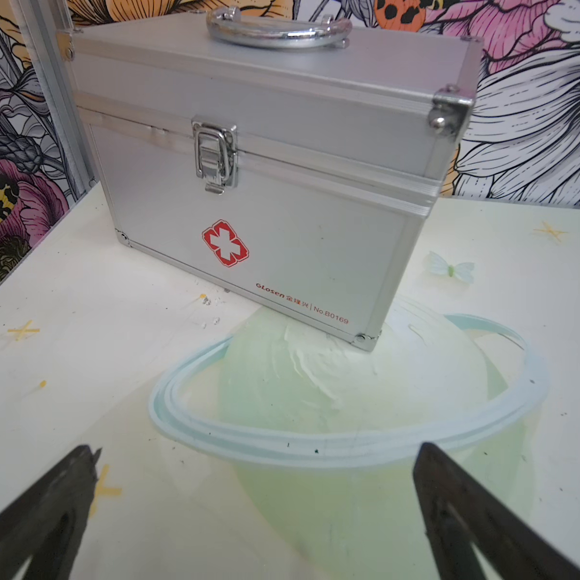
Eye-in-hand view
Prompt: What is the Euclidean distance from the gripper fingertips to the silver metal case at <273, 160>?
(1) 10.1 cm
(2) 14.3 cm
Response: 2

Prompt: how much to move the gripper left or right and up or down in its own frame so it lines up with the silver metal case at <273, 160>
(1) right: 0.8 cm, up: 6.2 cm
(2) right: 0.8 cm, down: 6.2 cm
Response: 1

